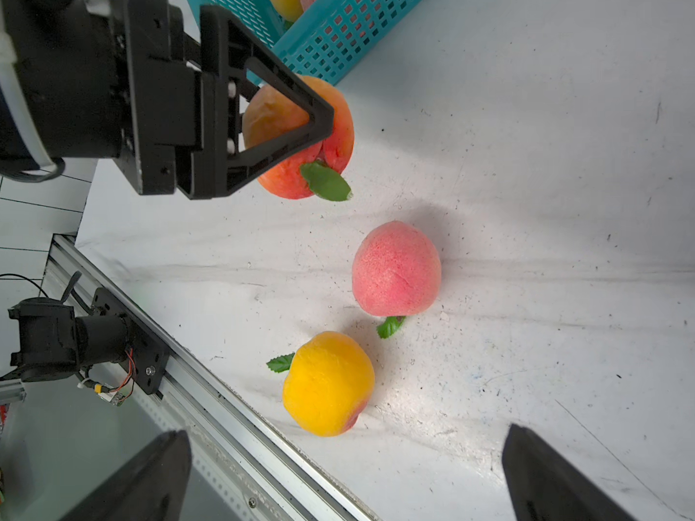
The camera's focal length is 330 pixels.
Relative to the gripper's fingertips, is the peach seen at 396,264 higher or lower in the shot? higher
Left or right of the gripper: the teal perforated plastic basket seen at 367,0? right
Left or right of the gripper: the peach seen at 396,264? right
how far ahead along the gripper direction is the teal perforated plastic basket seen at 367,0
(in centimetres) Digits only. 26.6
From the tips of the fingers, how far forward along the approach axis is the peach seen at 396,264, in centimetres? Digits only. 14.8
